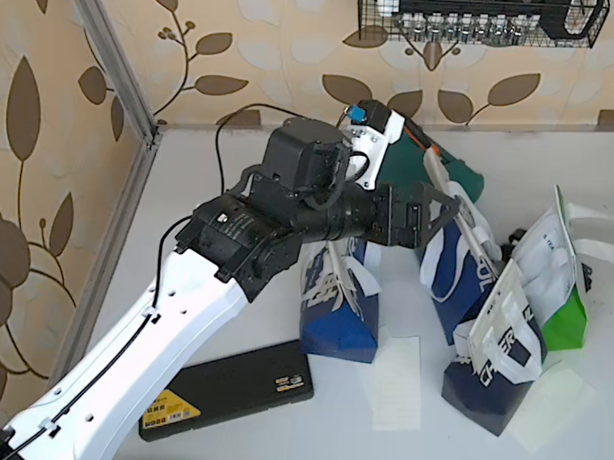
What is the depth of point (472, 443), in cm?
84.3
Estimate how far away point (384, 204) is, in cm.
59.9
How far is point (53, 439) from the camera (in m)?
0.403
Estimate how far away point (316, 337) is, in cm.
83.0
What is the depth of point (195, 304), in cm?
45.7
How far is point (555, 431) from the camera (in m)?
0.855
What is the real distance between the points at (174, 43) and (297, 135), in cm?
71.8
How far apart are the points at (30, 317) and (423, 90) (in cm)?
78.3
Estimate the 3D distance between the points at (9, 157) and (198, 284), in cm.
57.3
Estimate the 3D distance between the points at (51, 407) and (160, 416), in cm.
46.7
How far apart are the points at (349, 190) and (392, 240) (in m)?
0.066
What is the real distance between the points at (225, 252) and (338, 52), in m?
0.703
